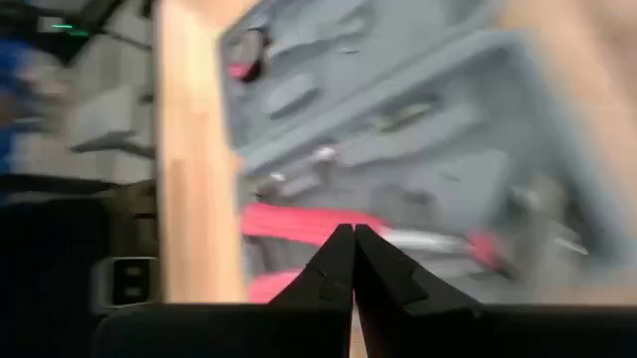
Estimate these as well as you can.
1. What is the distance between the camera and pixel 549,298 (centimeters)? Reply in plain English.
From the viewpoint of this photo, pixel 549,298 is 14.4 centimeters away.
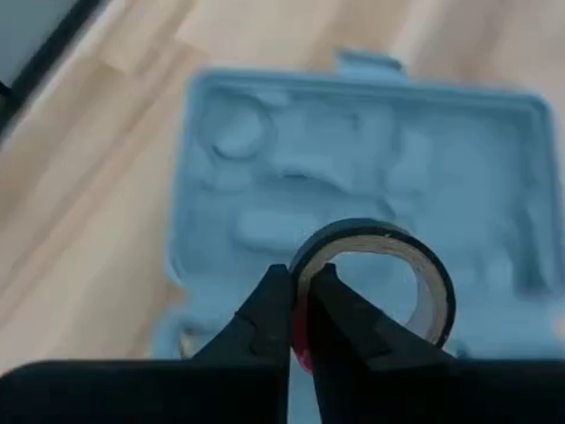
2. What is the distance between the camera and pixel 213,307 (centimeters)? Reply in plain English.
From the viewpoint of this photo, pixel 213,307 is 19.7 centimeters away.
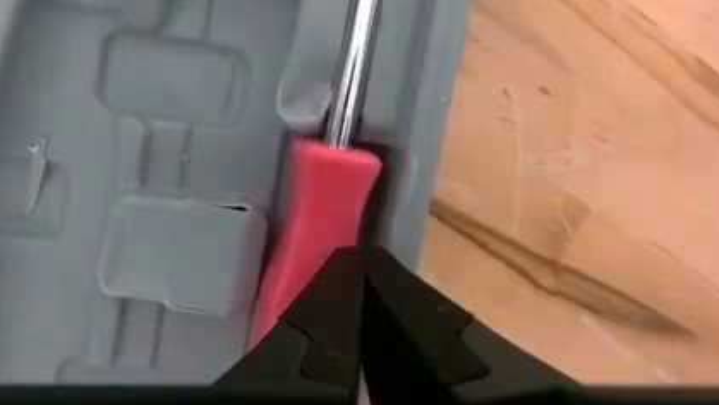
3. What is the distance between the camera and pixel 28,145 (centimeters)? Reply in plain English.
From the viewpoint of this photo, pixel 28,145 is 10.8 centimeters away.
